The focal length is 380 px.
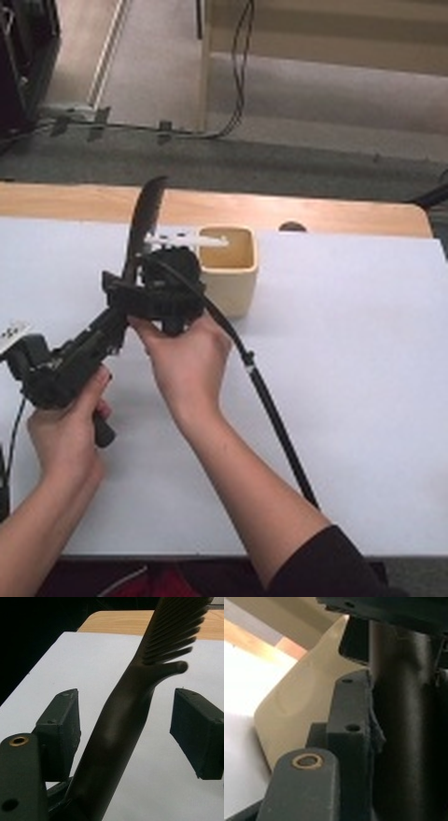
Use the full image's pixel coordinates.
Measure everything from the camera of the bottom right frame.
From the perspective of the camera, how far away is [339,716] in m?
0.083

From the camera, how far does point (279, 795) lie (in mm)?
64

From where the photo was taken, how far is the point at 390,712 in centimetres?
9.3

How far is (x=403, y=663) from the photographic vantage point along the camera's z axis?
3.83 inches

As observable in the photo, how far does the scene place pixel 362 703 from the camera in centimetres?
8.8

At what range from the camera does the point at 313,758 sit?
0.075 metres

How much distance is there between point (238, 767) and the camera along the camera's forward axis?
0.824 feet

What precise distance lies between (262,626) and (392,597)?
69.24 inches

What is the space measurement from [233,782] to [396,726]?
0.170m

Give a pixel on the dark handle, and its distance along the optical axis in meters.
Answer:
(411, 779), 0.084 meters

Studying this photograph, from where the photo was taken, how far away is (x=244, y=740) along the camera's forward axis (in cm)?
27.6

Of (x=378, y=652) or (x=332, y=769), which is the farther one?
(x=378, y=652)

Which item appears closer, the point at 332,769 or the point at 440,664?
the point at 332,769

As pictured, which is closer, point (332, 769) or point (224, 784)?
point (332, 769)

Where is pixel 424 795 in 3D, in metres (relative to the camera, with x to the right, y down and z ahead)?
(0.019, 0.019, 0.082)

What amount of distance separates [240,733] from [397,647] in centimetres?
20.2

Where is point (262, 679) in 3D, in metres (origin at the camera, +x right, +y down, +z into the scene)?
(-0.069, -0.029, 0.368)
